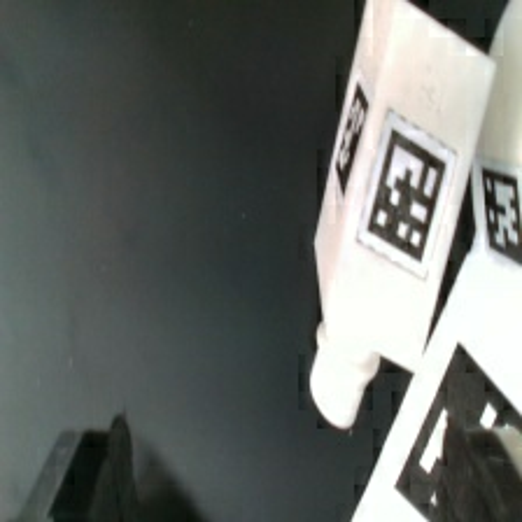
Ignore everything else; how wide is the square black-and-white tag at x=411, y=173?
2.4 cm.
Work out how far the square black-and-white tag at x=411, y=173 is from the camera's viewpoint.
12.1 cm.
